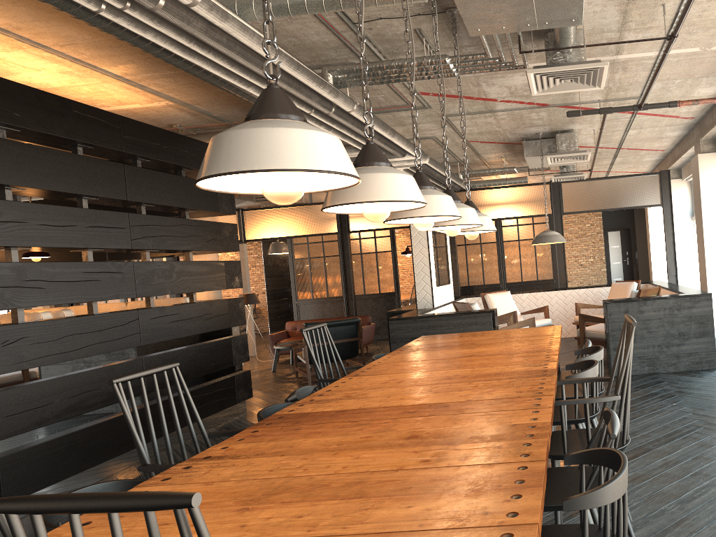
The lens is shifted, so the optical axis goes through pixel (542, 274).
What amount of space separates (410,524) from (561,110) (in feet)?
20.7

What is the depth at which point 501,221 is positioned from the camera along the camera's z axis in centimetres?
1160

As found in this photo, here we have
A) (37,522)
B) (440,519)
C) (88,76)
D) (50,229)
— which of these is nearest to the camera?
(37,522)

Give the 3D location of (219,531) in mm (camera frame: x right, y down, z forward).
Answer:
(-708, 564, 1277)

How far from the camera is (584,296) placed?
32.1 ft

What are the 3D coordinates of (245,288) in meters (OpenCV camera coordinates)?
(-5.51, 0.26, 10.77)

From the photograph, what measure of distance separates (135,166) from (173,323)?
1.34 meters

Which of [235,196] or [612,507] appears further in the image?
[235,196]

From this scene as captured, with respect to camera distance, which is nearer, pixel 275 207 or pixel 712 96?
pixel 712 96

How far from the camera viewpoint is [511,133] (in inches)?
314

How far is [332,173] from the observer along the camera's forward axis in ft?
4.23

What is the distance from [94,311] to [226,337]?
156 cm

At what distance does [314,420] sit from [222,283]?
4.26 m

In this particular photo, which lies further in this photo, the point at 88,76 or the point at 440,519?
the point at 88,76

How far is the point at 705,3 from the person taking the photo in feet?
13.9

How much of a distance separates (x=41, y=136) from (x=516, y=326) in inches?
183

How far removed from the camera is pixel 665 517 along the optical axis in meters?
2.89

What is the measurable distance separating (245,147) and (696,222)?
26.7ft

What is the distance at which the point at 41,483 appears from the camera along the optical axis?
369 centimetres

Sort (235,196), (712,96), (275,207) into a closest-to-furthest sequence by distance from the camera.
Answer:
(712,96), (275,207), (235,196)

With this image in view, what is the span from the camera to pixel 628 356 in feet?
8.39

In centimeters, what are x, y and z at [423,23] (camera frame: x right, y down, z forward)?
(-86, -181, 419)

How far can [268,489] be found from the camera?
1.52 metres
